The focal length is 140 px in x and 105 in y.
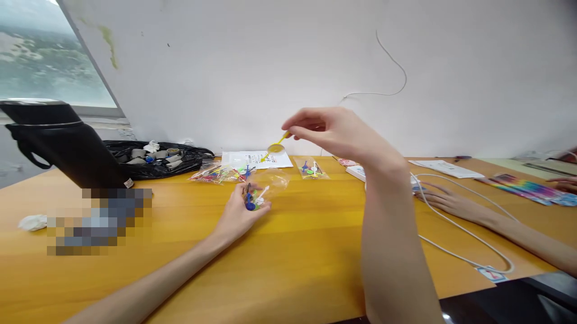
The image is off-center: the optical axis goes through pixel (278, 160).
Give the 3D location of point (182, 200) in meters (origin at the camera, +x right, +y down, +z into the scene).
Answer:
(-0.278, 0.153, 0.411)

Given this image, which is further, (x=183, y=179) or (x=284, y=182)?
(x=183, y=179)

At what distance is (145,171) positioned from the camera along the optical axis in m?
0.44

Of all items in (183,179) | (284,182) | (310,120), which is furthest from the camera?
(183,179)

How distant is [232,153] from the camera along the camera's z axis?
0.61 metres

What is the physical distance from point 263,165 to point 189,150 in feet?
0.94

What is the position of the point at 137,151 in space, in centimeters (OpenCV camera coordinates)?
(-49.7, -4.1, 50.1)

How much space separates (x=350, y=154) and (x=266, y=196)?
11.74 inches

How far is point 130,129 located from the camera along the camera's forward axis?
1.741 feet

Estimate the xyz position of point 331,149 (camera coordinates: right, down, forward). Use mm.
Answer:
(62, -17, 168)

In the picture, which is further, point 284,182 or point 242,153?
point 242,153

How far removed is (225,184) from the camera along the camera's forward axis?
43.9 cm

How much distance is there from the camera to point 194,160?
485 mm

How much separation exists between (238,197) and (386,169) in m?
0.25

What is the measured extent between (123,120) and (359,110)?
38.37 inches

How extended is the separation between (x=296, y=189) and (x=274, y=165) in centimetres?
19.5

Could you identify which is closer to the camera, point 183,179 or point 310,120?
point 310,120

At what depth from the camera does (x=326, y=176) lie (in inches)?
20.19

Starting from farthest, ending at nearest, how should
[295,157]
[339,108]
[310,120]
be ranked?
1. [295,157]
2. [310,120]
3. [339,108]

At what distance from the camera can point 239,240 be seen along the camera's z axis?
278 mm

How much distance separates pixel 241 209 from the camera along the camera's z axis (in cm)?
26.7

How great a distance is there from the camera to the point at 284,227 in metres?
0.30

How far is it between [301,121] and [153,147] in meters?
0.62
